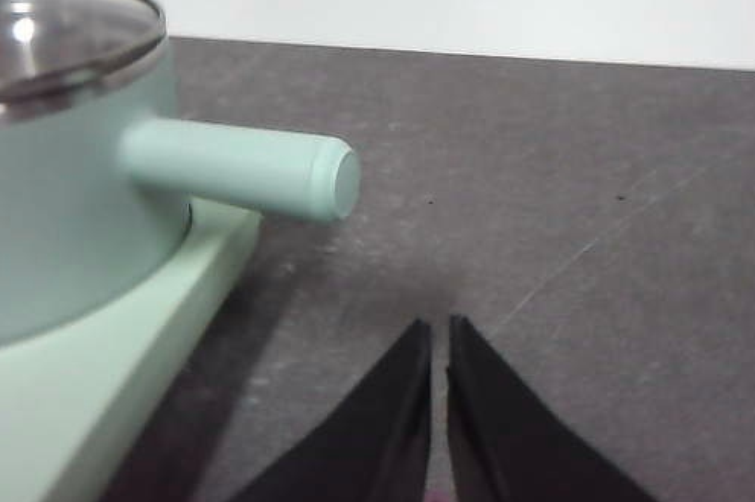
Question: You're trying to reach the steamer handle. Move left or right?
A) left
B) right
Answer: A

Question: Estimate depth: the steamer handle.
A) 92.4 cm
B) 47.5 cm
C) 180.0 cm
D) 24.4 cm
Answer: D

